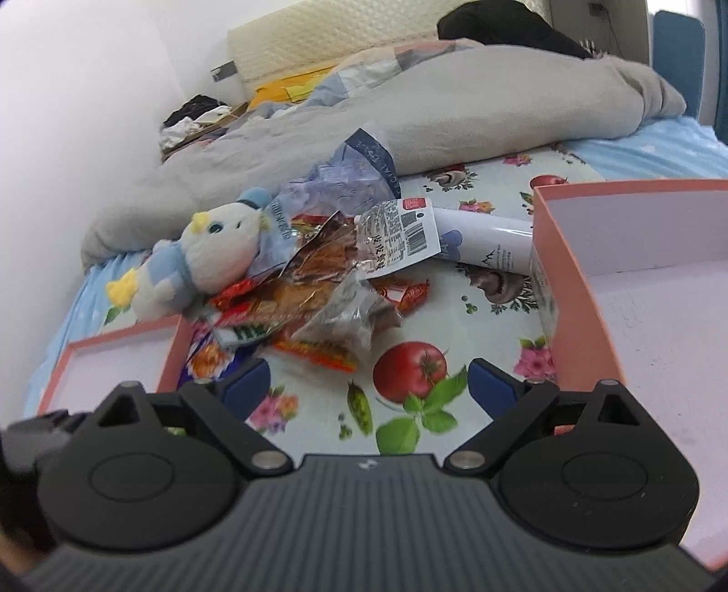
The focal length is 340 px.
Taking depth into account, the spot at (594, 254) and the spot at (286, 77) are 1.77 m apart.
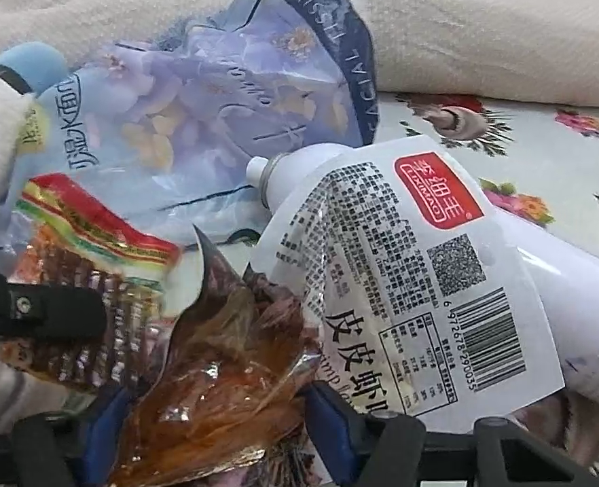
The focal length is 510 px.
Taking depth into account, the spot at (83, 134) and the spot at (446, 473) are 0.25 m apart.
